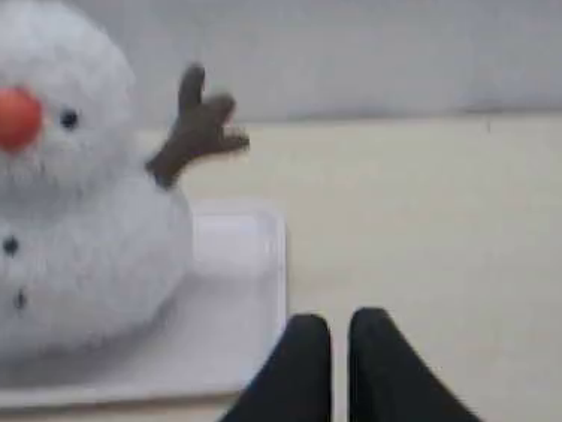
<question>Which one is closer to the lens, point [142, 309] or point [296, 223], in this image?</question>
<answer>Point [142, 309].</answer>
<question>Is point [96, 216] in front of point [365, 249], as seen from the camera? True or false?</question>
<answer>True.</answer>
<question>From point [561, 66], how far is point [96, 216], in millimetres?</question>
<answer>487 millimetres.</answer>
<question>If I'm looking through this camera, how far away is point [508, 165], in millimetres?</question>
<answer>633 millimetres.</answer>
<question>Check whether the distance from the camera to point [298, 147] exceeds 300 millimetres. True or false?</question>
<answer>True.</answer>
<question>Any idea how far point [296, 223] is from point [365, 249], in millimetres?</question>
<answer>63 millimetres.</answer>
<question>Estimate the camera's range to point [561, 66]. Use millimetres.</question>
<answer>684 millimetres.</answer>
<question>Straight-line distance, point [142, 309] to point [508, 165], in millimetres?</question>
<answer>361 millimetres.</answer>
